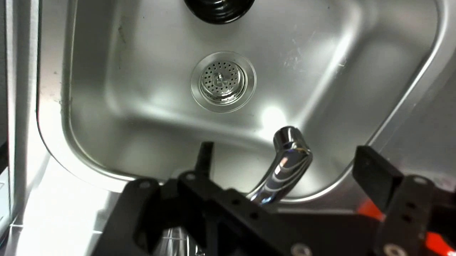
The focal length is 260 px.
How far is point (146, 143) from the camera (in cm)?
45.8
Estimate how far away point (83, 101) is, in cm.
34.9
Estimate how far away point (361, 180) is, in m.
0.149
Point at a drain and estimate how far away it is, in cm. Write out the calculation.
Position in the image: (223, 78)
Opposite edges: (191, 82), (255, 82)
Span in pixels = 255 - 191 = 64 px
Physical span ≈ 12.1 cm
Distance from the camera = focal length × physical span / span in pixels = 260 × 12.1 / 64 = 49.2 cm
